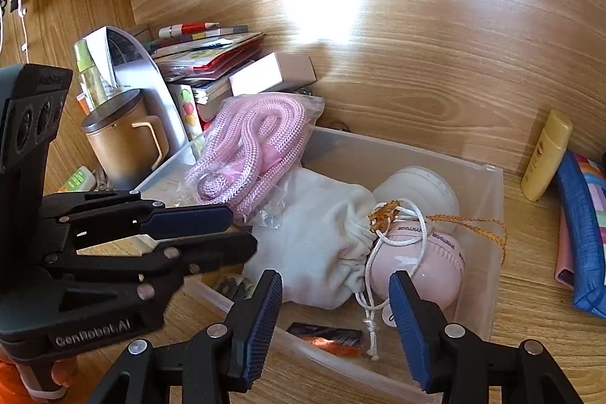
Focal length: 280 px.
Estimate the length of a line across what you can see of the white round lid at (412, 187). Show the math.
Actual size ≈ 5.4 cm
Edge pixels: (385, 180), (458, 201)
Apparent size = √((458 - 385)² + (201 - 180)²) = 76 px
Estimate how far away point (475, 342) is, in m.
0.068
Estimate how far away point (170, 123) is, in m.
0.283
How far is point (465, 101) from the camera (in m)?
0.263
